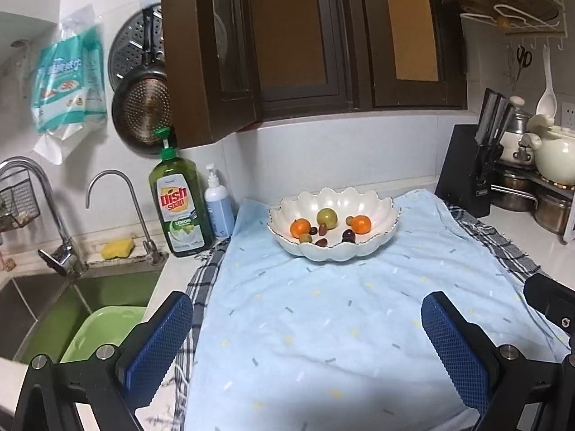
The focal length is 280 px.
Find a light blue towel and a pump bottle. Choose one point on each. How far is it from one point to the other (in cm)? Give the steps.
Light blue towel: pixel (333, 337), depth ≈ 36.9 cm
Pump bottle: pixel (218, 205), depth ≈ 62.7 cm
Offset across the image ≈ 31.1 cm
Depth offset = 62.7 - 36.9 = 25.8 cm
Total distance = √(offset across the image² + depth offset²) = √(31.1² + 25.8²) = 40.4 cm
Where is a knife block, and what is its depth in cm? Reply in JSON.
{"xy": [469, 174], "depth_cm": 59.8}
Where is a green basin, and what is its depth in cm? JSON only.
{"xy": [102, 332], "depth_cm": 57.3}
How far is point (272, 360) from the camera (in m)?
0.334
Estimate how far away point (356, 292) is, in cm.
45.4
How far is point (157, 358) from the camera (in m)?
0.076
